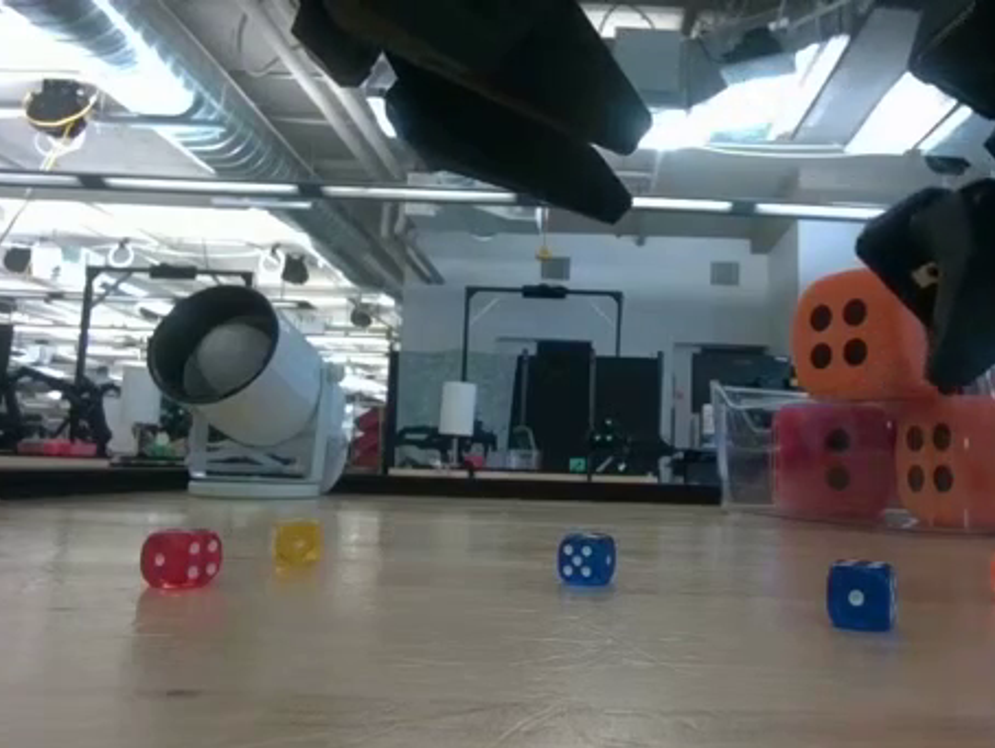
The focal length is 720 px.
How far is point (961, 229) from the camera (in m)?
0.251
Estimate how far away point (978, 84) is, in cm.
24.6
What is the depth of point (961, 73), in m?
0.244
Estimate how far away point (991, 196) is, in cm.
26.0
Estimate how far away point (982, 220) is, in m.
0.252
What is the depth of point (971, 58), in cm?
23.8
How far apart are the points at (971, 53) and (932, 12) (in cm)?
2.1
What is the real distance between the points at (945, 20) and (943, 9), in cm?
0.8
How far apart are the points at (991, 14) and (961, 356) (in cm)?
10.6
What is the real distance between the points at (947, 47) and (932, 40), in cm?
0.6
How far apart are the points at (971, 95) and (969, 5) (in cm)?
3.9
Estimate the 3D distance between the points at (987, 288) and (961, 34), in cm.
8.3
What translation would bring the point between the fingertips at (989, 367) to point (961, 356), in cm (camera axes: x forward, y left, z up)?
2.1, -0.2, 0.4
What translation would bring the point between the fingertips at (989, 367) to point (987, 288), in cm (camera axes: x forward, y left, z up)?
3.5, -1.8, 2.8
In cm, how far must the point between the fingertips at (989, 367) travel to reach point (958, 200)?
7.5
